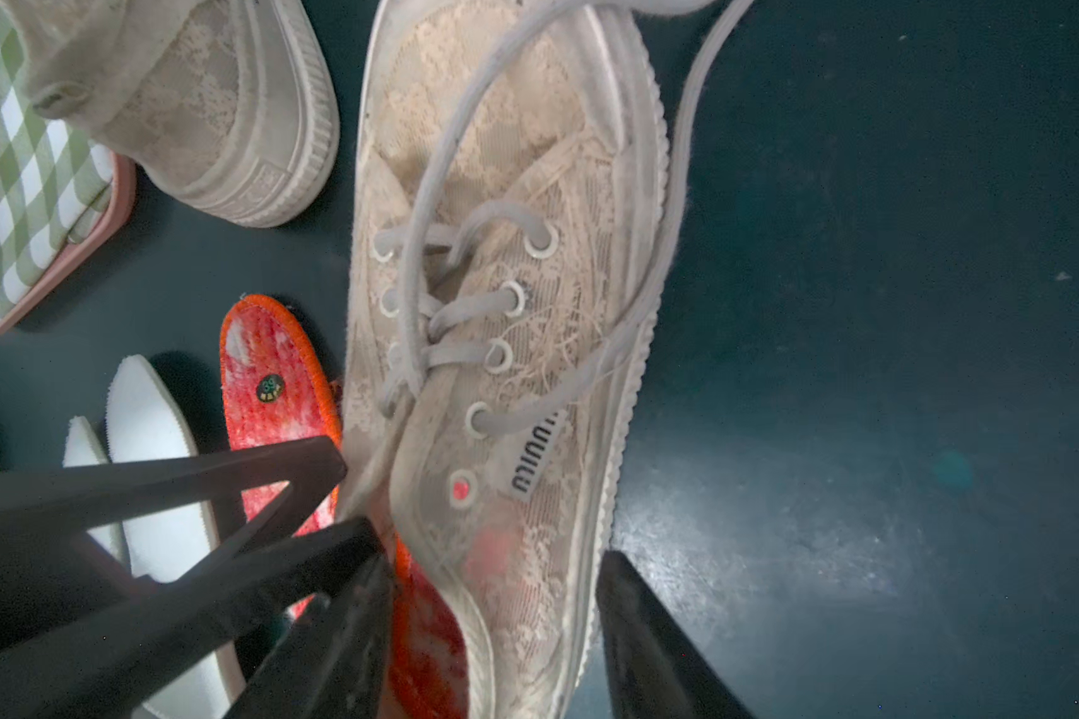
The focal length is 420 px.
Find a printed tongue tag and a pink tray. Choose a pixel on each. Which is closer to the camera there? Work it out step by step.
Printed tongue tag: pixel (521, 455), depth ≈ 10.4 cm
Pink tray: pixel (71, 256), depth ≈ 26.9 cm
Compare the depths: 10.4 < 26.9
Answer: printed tongue tag
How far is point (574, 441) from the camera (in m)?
0.11
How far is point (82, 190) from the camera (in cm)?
25.3
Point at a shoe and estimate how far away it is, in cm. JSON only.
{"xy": [176, 61], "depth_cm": 14.0}
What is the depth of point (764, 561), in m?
0.14
